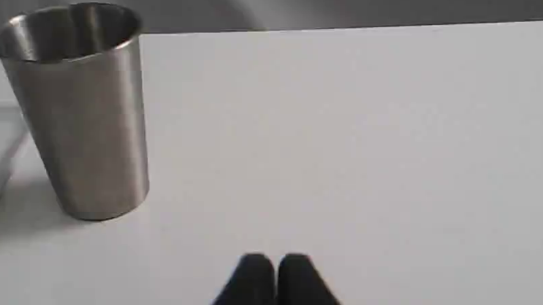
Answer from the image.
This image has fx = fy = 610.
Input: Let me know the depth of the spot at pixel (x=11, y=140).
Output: 48.4 cm.
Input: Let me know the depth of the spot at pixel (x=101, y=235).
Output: 38.8 cm.
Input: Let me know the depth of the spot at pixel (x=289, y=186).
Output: 43.3 cm.
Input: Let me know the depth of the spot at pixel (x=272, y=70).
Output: 59.3 cm.
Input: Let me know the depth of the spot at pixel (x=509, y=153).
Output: 47.1 cm.
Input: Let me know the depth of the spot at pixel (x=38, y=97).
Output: 33.5 cm.
